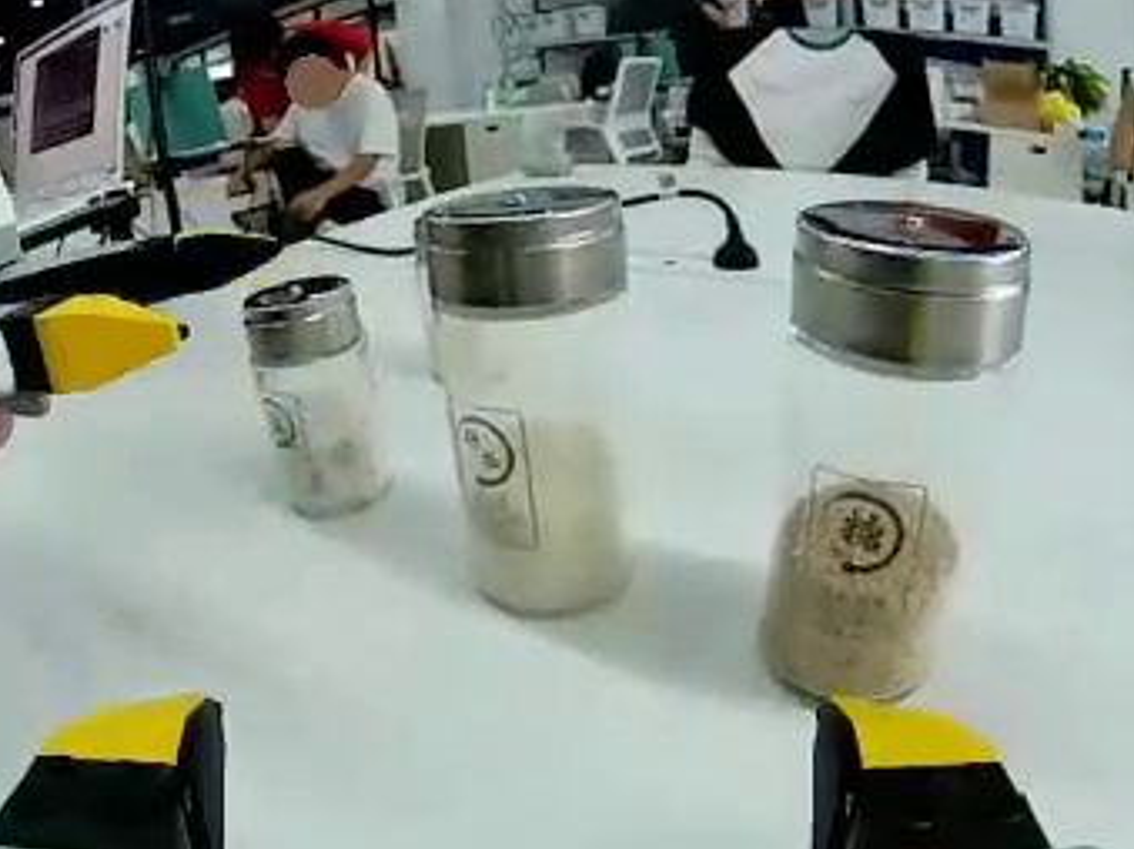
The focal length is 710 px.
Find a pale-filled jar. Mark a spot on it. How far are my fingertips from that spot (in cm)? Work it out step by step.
Where the fingertips would meet: pixel (577, 681), depth ~ 12.8 cm
Pale-filled jar: pixel (312, 376), depth ~ 24.8 cm
Ahead = object depth - fingertip depth = 24.8 - 12.8 = 12.0 cm
Right of the fingertips ~ -8.6 cm
Down from the fingertips ~ -6.2 cm
Straight-line distance = sqrt(ahead**2 + right**2 + down**2) = sqrt(12.0**2 + (-8.6)**2 + (-6.2)**2) = 16.0 cm
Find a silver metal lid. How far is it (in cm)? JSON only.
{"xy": [914, 292], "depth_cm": 11.3}
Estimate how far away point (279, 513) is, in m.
0.28
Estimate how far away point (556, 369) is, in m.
0.18
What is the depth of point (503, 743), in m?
0.17
